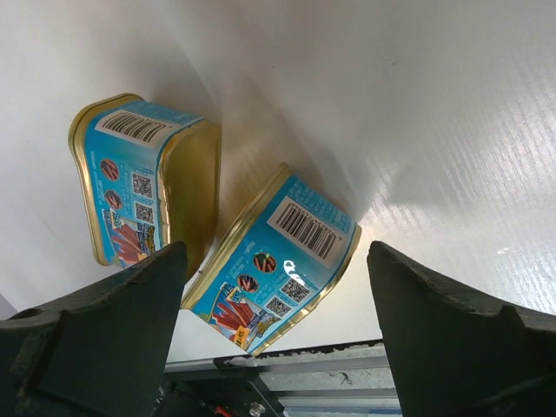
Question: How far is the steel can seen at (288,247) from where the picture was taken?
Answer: Roughly 14.0 centimeters

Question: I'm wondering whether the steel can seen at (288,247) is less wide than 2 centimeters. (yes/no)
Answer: No

